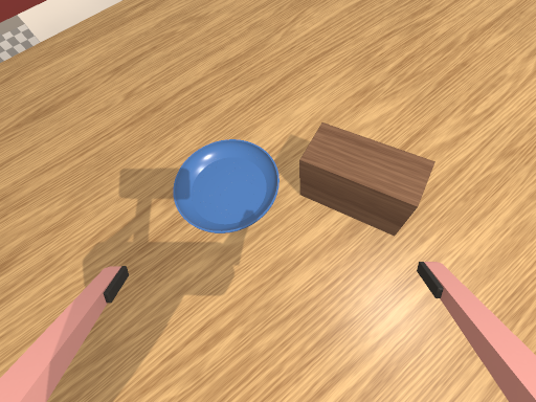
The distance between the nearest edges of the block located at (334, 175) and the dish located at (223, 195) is 2.3cm.
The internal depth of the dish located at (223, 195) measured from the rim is 1.6cm.
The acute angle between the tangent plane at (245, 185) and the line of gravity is 90°.
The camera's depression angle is 63°.
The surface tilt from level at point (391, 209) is 90°.
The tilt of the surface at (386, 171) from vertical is 90°.
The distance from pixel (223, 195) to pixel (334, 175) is 14.0cm.
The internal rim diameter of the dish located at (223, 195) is 12.1cm.
